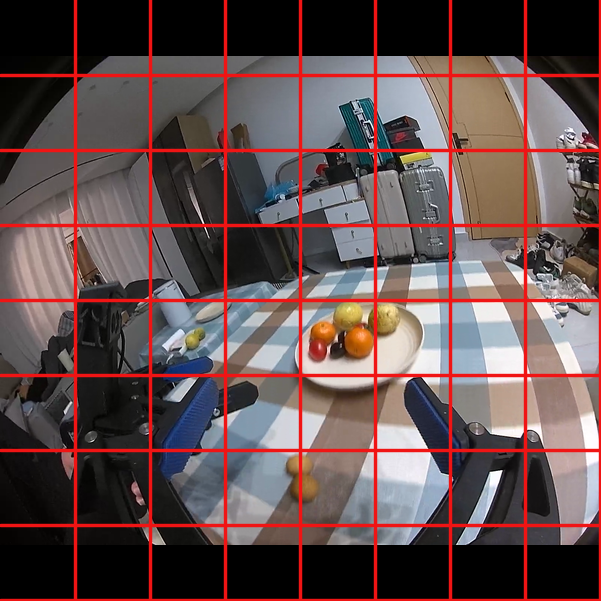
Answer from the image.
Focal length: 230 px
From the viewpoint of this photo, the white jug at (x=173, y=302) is 105 centimeters away.
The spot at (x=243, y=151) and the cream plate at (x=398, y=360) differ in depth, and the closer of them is the cream plate at (x=398, y=360).
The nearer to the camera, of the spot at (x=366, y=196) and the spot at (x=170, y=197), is the spot at (x=366, y=196).
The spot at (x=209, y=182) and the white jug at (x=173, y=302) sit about 160 centimeters from each other.
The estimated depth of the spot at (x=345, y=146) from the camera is 169 centimeters.
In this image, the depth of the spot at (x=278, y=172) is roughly 209 centimeters.
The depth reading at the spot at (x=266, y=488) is 20 centimeters.
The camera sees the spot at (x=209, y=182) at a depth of 192 centimeters.
